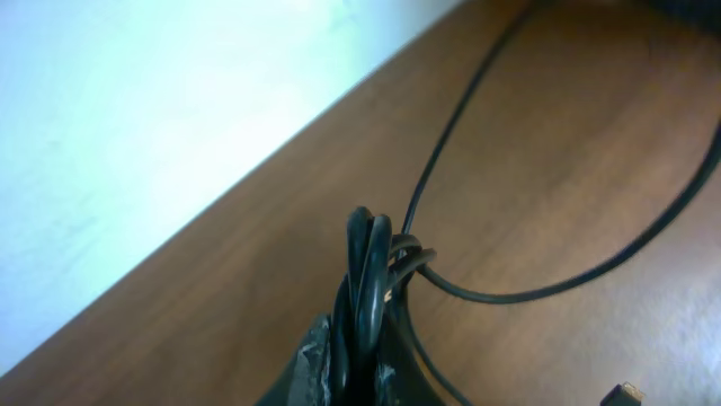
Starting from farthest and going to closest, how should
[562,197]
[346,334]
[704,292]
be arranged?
[562,197] → [704,292] → [346,334]

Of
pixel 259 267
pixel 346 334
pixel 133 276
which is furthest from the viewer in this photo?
pixel 133 276

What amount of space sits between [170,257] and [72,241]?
0.426ft

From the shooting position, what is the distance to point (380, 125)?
25.62 inches

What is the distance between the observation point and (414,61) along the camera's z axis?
0.732 meters

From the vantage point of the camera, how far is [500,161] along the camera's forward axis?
0.550 metres

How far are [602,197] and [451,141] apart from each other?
0.745 feet

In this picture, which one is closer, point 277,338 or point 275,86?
point 277,338

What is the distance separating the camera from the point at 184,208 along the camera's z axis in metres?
0.599

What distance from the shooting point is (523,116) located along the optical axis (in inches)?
23.24

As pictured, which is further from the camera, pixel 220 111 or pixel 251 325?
pixel 220 111

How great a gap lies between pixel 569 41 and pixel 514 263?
470mm

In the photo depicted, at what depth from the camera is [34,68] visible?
387 millimetres

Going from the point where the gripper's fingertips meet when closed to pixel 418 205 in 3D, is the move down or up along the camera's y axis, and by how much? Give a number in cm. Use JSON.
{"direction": "up", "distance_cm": 3.0}

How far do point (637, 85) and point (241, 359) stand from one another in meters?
0.717

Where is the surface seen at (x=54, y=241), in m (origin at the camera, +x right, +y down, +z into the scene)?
(-0.413, 0.052, 0.487)

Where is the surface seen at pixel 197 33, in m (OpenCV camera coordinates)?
(-0.216, -0.225, 0.479)

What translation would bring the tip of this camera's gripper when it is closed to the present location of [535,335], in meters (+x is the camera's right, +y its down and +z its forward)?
(0.197, 0.115, 0.313)

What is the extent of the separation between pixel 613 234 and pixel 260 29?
1.820 feet

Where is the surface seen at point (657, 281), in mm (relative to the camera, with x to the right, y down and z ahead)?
(337, 89, 412)

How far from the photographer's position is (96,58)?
1.372ft

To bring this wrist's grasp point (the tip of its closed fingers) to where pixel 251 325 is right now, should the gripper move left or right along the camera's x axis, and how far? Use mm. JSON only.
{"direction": "left", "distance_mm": 146}

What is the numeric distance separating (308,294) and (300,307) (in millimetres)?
19

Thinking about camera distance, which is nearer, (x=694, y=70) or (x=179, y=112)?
(x=179, y=112)

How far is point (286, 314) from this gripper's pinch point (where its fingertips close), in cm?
42.1

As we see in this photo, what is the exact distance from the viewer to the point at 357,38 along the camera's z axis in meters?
0.671

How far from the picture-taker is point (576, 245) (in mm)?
455
